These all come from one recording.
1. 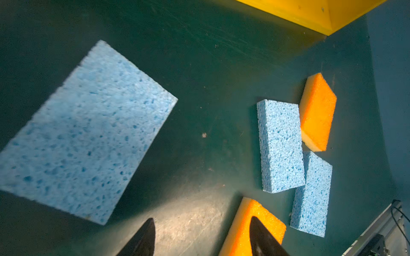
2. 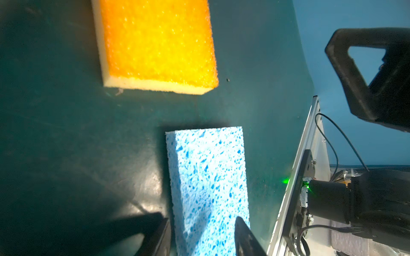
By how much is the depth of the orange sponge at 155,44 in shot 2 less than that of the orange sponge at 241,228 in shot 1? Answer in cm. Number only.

8.5

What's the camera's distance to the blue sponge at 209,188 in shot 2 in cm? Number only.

10.6

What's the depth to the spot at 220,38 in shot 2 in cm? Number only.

14.5

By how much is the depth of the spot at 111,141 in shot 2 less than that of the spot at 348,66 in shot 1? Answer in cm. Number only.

27.7

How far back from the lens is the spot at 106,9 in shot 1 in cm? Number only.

13.2

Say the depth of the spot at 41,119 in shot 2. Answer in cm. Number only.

6.2

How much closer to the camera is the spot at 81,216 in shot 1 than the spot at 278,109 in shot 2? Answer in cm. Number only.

13.2

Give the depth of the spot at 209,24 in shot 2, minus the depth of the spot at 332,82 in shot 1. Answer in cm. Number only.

-20.9

